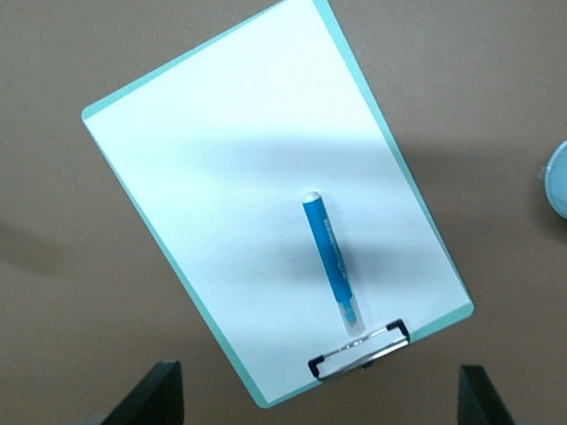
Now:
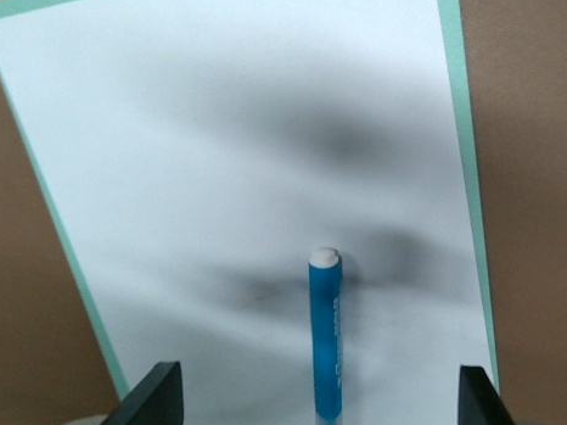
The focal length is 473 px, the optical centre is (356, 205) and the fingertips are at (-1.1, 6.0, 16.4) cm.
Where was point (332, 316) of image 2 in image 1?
[325, 231]
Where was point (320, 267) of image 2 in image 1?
[308, 202]
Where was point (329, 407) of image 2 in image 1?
[342, 292]
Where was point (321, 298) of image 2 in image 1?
[316, 222]
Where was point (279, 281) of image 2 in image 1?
[290, 222]
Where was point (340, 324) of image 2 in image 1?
[334, 237]
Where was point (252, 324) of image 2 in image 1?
[281, 254]
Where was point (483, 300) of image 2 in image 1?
[417, 199]
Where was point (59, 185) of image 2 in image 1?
[150, 212]
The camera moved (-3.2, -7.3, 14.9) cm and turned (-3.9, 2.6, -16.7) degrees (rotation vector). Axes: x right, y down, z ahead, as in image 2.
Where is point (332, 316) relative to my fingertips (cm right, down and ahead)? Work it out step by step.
Match in image 1: (325, 231)
Lens distortion: small
Without the rotation = (325, 231) rotated by (3.9, -2.6, 16.7) degrees = (302, 186)
Shift in y = 186 − 316 = -130 px
Pixels from centre = 186 − 205 = -19 px
Depth = (focal length × move down − pixels from centre × move ahead) / shift = (473 × (-7.3) − (-19) × 14.9) / (-130) = (-3452.9 − (-283.1)) / (-130) = -3169.8 / (-130) = 24.4 cm
Right of the camera = (x − centre x) × depth / focal length = (332 − 356) × 24.4 / 473 = -1.2 cm
Down from the camera = (y − centre y) × depth / focal length = (316 − 205) × 24.4 / 473 = 5.7 cm
Offset = (right, down, depth) − fingertips = (-1.2, 5.7, 24.4) − (-1.1, 6.0, 16.4) = (-0.1, -0.3, 8.0) cm
Between the fingers? no
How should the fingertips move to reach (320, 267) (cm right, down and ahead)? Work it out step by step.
Match in image 1: (308, 202)
Lens distortion: small
Without the rotation = (308, 202) rotated by (3.9, -2.6, 16.7) degrees = (294, 153)
Shift in y = 153 − 267 = -114 px
Pixels from centre = 153 − 205 = -52 px
Depth = (focal length × move down − pixels from centre × move ahead) / shift = (473 × (-7.3) − (-52) × 14.9) / (-114) = (-3452.9 − (-774.8)) / (-114) = -2678.1 / (-114) = 23.5 cm
Right of the camera = (x − centre x) × depth / focal length = (320 − 356) × 23.5 / 473 = -1.8 cm
Down from the camera = (y − centre y) × depth / focal length = (267 − 205) × 23.5 / 473 = 3.1 cm
Offset = (right, down, depth) − fingertips = (-1.8, 3.1, 23.5) − (-1.1, 6.0, 16.4) = (-0.7, -2.9, 7.1) cm
Between the fingers? no
